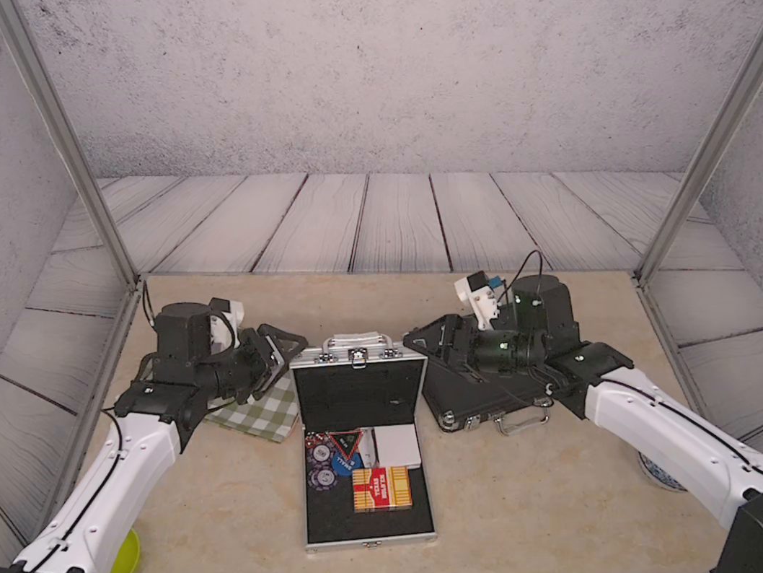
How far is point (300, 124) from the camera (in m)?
0.999
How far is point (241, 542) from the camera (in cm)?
86.2
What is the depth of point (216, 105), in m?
0.972
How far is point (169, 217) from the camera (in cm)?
115.6
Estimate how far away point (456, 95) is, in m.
0.957
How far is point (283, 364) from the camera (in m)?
0.710
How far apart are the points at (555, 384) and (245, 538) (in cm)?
54.9
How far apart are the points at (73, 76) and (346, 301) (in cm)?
64.6
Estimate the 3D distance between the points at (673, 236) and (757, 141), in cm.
26.2
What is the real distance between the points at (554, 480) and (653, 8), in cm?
77.3
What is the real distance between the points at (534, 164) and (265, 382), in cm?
69.5
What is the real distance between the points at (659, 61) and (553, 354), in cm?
60.5
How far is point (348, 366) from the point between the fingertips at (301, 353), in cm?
7.3
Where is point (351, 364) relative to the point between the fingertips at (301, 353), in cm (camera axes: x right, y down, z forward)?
7.4, 1.5, -1.2
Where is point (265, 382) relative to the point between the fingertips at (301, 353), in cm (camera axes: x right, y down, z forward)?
-3.8, 3.1, -8.2
